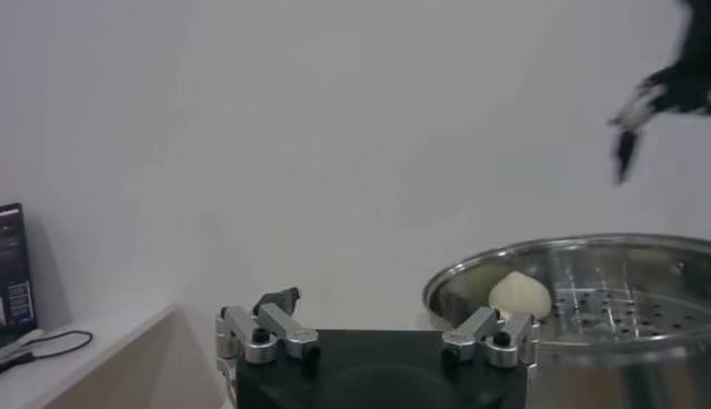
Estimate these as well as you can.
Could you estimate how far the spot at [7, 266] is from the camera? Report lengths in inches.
about 28.0 in
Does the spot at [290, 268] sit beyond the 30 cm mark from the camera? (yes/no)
yes
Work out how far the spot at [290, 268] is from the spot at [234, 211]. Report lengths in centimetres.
about 15.3 cm
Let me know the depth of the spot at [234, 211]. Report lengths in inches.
about 27.8 in
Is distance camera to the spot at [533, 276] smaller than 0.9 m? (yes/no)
yes
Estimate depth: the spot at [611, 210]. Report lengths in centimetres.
about 64.4 cm
